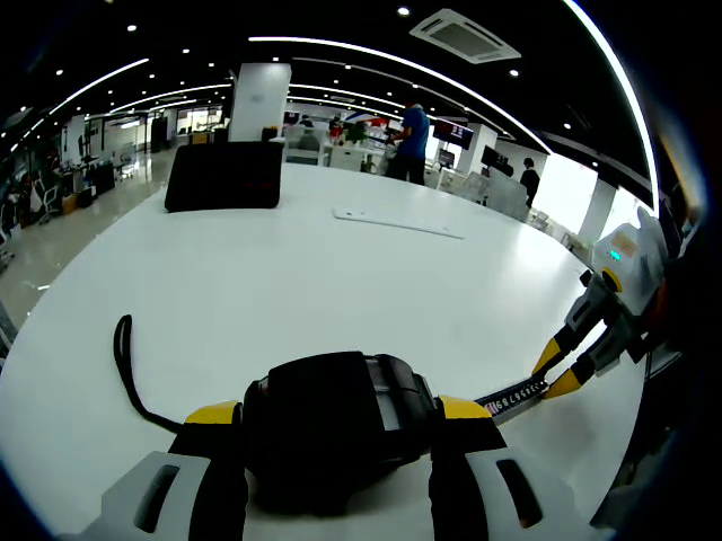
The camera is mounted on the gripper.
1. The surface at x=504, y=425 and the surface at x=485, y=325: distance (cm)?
13.1cm.
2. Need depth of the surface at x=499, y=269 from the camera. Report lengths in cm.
39.8cm.
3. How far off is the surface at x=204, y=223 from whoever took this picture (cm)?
32.2cm.
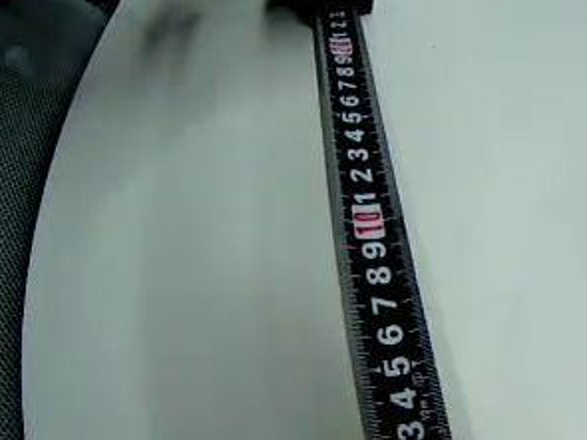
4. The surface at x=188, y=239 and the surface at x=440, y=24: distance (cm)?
15.9cm.
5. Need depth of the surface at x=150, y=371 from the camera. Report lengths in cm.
15.8cm.
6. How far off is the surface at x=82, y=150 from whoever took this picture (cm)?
24.3cm.
